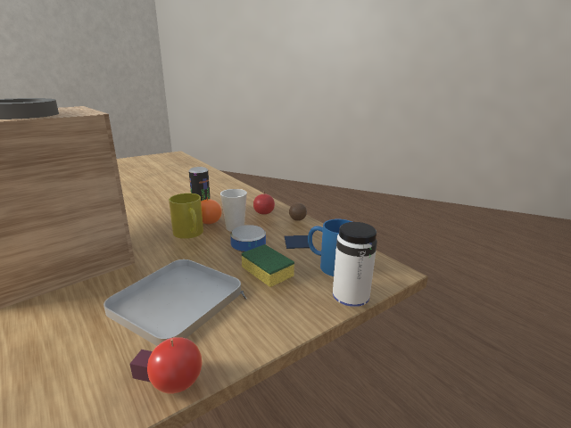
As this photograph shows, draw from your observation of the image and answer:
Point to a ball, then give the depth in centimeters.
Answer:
(297,211), 95.0 centimeters

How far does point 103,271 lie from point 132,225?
0.243 metres

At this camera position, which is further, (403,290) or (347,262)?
(403,290)

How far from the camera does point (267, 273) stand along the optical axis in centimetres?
67.5

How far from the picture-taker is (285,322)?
58.8 centimetres

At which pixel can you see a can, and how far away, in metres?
[247, 237], 0.801 metres

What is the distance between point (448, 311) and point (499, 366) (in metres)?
0.367

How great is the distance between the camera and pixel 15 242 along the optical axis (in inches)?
23.41

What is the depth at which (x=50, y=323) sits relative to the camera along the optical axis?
22.71 inches

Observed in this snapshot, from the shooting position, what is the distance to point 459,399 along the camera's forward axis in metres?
1.337

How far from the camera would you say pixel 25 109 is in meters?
0.565

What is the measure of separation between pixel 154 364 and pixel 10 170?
15.89 inches

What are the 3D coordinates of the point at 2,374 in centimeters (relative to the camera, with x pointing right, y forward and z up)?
(-39.4, 48.1, -22.3)

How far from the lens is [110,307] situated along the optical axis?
613 mm

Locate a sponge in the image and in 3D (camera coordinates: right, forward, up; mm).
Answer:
(268, 265), at (-35, 689, -102)

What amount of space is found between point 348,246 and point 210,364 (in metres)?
0.281

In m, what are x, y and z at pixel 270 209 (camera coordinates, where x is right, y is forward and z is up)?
(-0.043, 0.998, 0.012)

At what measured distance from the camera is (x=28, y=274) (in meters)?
0.622

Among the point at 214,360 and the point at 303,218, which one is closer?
the point at 214,360

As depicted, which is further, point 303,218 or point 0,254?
point 303,218
